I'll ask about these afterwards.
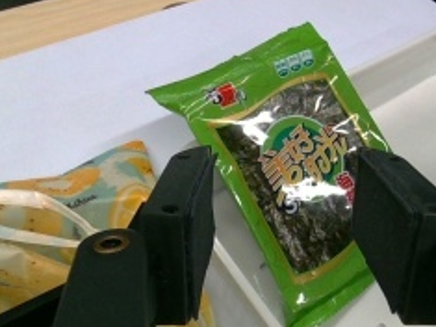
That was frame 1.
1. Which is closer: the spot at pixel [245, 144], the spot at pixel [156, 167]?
The spot at pixel [245, 144].
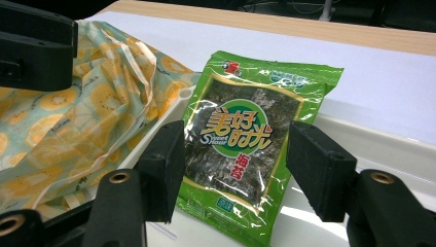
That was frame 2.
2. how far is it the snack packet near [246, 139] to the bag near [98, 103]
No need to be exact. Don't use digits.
Fifteen centimetres.
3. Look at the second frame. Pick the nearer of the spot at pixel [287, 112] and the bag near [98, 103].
The spot at pixel [287, 112].
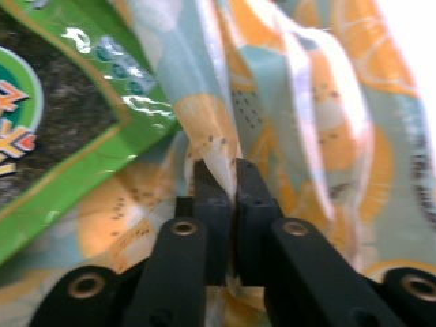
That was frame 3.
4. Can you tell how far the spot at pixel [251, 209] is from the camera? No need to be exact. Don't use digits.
Seven centimetres.
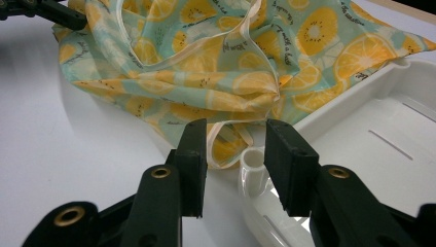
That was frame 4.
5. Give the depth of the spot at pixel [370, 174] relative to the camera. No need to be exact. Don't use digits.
Sixteen centimetres.
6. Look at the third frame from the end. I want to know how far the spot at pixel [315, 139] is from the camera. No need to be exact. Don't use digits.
Eight centimetres.
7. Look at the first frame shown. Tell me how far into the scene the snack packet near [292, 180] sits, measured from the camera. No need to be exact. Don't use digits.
Twenty-one centimetres.
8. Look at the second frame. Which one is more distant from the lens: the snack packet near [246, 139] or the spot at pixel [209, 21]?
The spot at pixel [209, 21].
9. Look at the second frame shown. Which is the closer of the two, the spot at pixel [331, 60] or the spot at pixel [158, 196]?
The spot at pixel [158, 196].
